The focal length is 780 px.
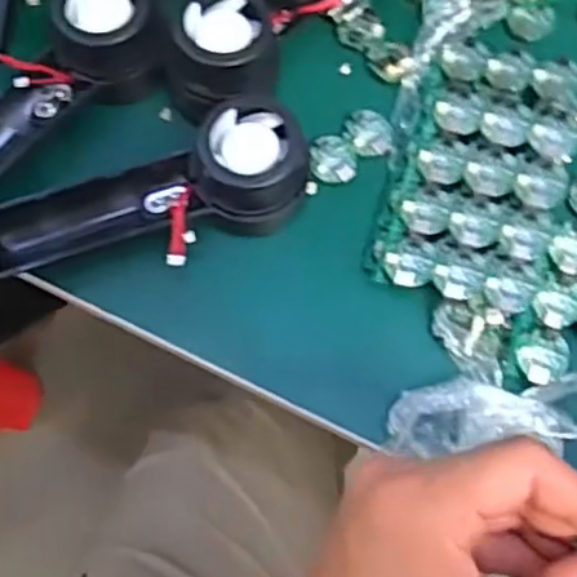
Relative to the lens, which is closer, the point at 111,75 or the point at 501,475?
the point at 501,475

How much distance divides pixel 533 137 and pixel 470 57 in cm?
6.1

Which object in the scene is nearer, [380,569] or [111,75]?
[380,569]

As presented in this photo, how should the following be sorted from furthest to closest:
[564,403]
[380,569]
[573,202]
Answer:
[573,202] > [564,403] > [380,569]

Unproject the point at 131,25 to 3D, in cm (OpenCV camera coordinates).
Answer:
(-7.8, -13.0, 37.9)

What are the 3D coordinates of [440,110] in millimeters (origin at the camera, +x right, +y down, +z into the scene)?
(76, -90, 399)

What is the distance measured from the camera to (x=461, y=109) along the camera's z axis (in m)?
0.398

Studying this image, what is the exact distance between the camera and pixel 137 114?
419mm

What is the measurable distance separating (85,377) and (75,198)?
787 millimetres

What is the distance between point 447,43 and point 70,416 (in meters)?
0.874

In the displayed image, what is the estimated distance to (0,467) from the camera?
97.1 centimetres

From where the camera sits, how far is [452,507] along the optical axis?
242mm

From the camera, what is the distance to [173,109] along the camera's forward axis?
0.414 meters

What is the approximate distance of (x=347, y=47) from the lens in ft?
1.396

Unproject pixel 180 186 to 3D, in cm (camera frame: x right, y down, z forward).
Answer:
(-5.5, -5.1, 39.1)

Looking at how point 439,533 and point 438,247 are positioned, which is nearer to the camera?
point 439,533

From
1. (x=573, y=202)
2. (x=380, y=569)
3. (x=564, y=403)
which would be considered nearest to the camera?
(x=380, y=569)

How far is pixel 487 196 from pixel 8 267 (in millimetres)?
234

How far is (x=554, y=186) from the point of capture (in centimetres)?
38.2

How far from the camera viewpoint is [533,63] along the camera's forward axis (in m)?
0.409

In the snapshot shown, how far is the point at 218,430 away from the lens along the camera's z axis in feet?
1.972

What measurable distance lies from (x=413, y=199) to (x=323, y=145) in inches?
2.19
